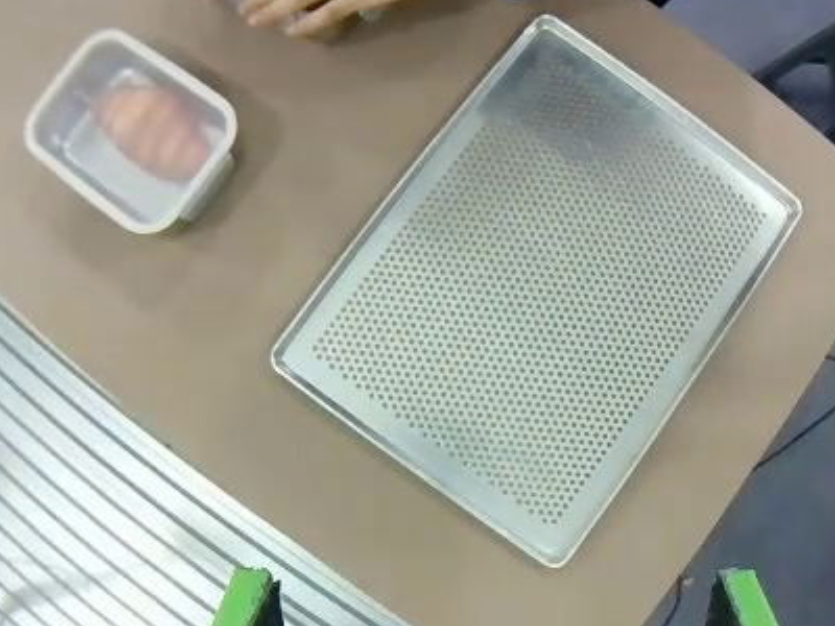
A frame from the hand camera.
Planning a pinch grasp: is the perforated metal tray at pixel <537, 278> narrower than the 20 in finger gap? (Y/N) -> Y
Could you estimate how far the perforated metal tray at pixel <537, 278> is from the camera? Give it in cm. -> Approx. 64.4 cm
